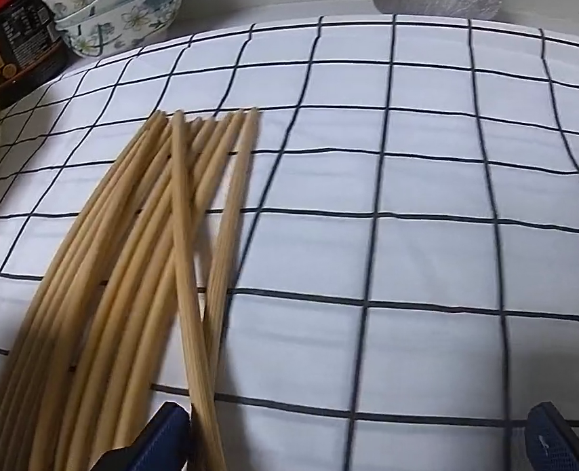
Is the chopsticks located at 140,300 farther from the camera than pixel 488,379, or is it the other way around? Answer: the chopsticks located at 140,300
Is pixel 403,320 farther from the camera than pixel 462,76, or is it the other way around? Answer: pixel 462,76
Is pixel 156,296 farther from the camera than pixel 35,239, or is it the other way around? Answer: pixel 35,239
How far is pixel 335,91 from where the picture was taken? Answer: 21.9 cm
Given 30 cm, is pixel 248,106 nearer the camera than that? Reply YES or NO. Answer: YES
